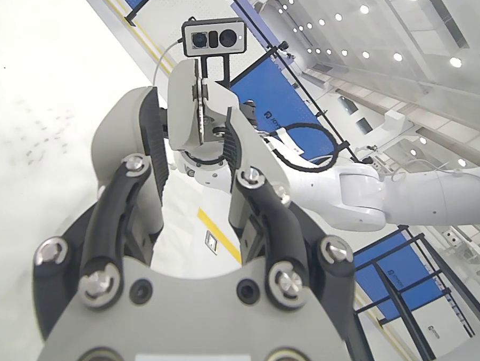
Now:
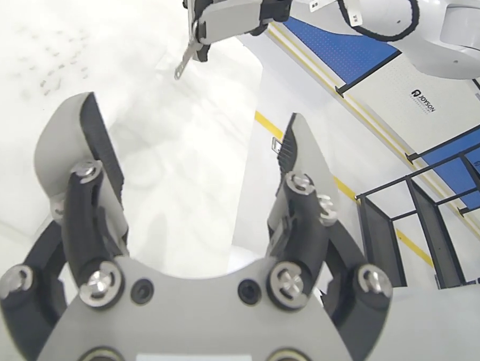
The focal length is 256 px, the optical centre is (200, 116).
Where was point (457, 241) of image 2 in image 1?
[379, 352]
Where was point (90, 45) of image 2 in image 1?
[72, 124]
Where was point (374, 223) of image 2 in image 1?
hidden
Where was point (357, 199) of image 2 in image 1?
hidden
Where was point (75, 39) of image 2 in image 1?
[61, 117]
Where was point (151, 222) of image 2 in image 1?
hidden
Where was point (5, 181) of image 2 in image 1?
out of view
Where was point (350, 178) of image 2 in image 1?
hidden
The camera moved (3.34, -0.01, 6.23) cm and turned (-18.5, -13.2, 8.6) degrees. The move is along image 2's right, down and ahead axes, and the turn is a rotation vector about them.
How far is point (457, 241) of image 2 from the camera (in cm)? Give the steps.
Match in image 1: (379, 352)
Lens distortion: too large to triangulate
Depth ≈ 284.5 cm
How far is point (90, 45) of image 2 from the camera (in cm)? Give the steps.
Match in image 1: (72, 124)
Lens distortion: small
Without the rotation = (72, 124) rotated by (18.5, 13.2, -8.6) degrees = (133, 56)
Disparity in x = 133 - 90 = 43 px
Pixels from centre = 133 - 200 = -67 px
Depth = (focal length · move right - pixels from centre · move ahead) / disparity = (256 · 3.34 - (-67) · 6.23) / 43 = (855.04 - (-417.41)) / 43 = 1272.45 / 43 = 29.6 cm
